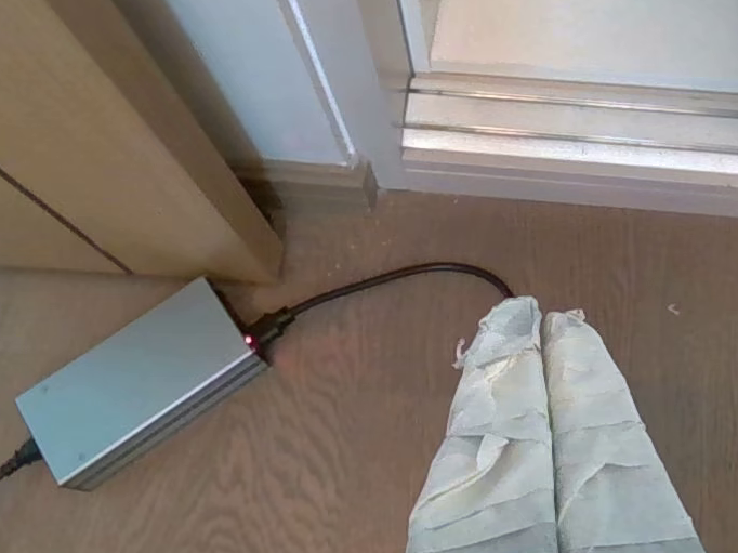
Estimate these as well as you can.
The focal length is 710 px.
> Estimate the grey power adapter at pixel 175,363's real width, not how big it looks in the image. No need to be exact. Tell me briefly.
Just about 11 centimetres.
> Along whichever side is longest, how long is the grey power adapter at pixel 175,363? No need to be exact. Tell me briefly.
It's 21 centimetres long.
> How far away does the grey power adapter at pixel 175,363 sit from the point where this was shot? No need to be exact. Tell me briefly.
Depth: 67 centimetres.
